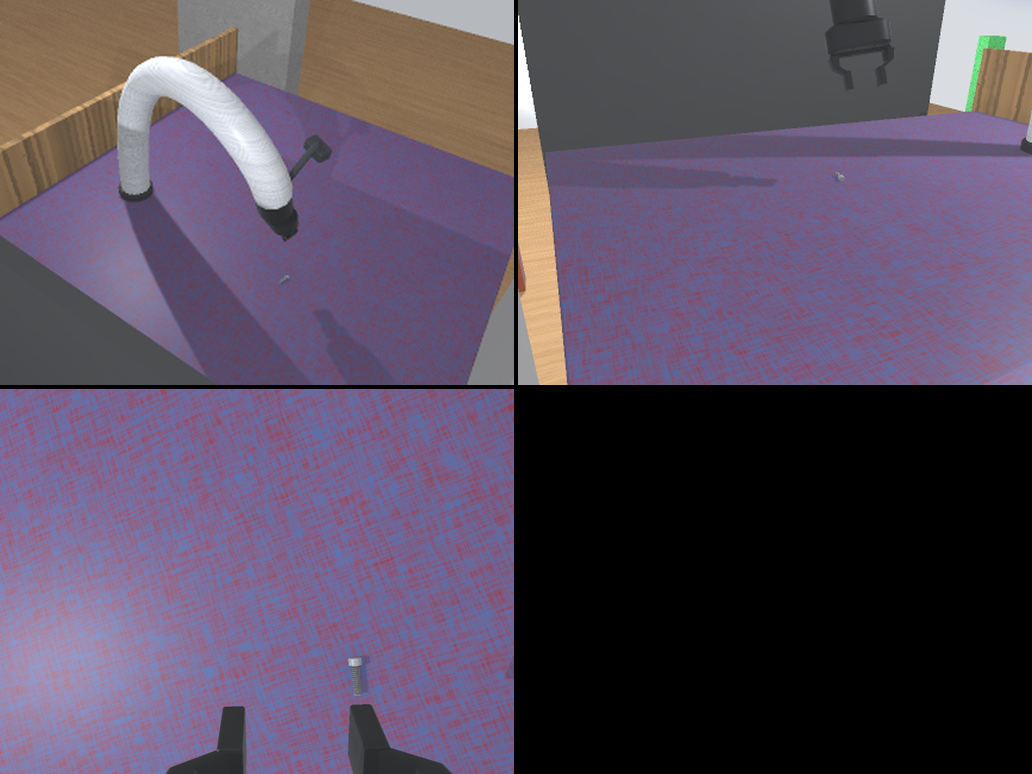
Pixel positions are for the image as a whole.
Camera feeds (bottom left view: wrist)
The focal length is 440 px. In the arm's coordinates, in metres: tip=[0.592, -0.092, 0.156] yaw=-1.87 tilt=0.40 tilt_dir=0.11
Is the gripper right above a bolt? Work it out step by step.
Bolt: pixel (356, 674)
Where the gripper would land: (314, 678)
Gap right in the picture ≈ 0.030 m
Gap up in the picture ≈ 0.005 m
Picture right, in the arm's axes = (cos(yaw), sin(yaw)) = (cos(-1.87), sin(-1.87)) = (-0.295, -0.956)
Picture up, in the arm's axes = (-sin(yaw), cos(yaw)) = (0.956, -0.295)
Move = gap right × picture right + gap up × picture up = 0.030 × (-0.295, -0.956) + 0.005 × (0.956, -0.295) = (-0.004, -0.030) m
Goal = tip + move = (0.592, -0.092) + (-0.004, -0.030) = (0.588, -0.122) m
Distance to move = √((-0.004)² + (-0.030)²) = 0.030 m
Lined up (within 0.02 m)? 0.030 ≥ 0.02, so no
